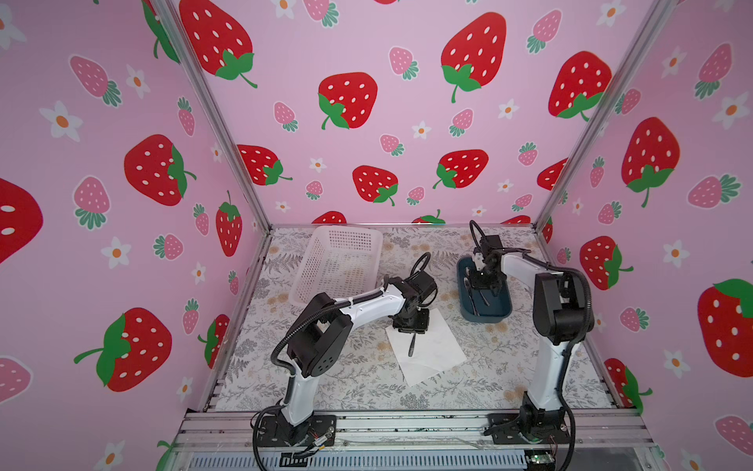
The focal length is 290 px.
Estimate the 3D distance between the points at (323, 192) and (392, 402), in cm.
79.8
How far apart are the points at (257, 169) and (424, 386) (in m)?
0.948
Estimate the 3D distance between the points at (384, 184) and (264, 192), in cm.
48.0
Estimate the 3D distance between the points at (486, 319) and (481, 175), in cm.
53.9
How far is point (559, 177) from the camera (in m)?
1.095
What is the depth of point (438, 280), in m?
1.066
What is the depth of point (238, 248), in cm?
105.7
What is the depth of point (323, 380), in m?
0.842
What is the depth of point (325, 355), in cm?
50.6
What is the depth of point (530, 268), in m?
0.654
